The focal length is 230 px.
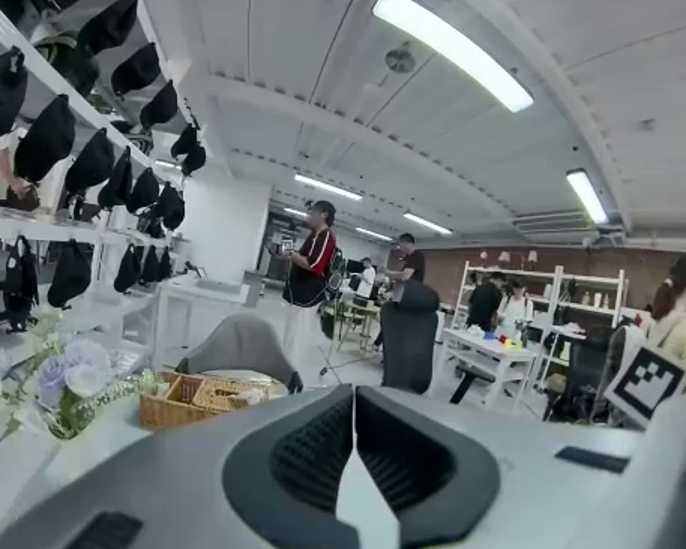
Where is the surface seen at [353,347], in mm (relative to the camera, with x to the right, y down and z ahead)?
(164, 1178, 3564)

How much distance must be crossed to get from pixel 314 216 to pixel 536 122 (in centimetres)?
234.0

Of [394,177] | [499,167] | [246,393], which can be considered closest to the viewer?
[246,393]

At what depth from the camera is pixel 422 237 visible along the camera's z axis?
5.292 m

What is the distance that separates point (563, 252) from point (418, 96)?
3.431 metres

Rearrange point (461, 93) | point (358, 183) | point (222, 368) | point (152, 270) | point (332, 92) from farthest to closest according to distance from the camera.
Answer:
point (358, 183), point (332, 92), point (461, 93), point (152, 270), point (222, 368)

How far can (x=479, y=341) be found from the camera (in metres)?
1.888

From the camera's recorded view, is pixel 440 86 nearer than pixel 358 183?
Yes

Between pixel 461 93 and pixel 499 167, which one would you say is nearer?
pixel 461 93

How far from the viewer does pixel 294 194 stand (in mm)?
5246

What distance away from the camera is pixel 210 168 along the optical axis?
4456 millimetres

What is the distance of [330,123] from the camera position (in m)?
2.378

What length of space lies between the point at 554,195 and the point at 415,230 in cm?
304.4

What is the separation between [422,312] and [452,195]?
10.607 ft

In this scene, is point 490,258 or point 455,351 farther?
point 490,258

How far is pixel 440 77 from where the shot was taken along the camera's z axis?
4.873ft

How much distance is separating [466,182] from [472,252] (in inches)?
81.96

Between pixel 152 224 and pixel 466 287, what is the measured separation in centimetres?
505.6

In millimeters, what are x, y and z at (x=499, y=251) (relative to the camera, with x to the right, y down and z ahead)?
(3136, -471, 4000)

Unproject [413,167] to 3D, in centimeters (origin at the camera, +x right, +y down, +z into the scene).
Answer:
(93.3, -143.8, 278.2)

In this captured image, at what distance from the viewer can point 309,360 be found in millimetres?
2662

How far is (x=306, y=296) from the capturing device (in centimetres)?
194.7

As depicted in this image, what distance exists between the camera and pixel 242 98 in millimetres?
2053
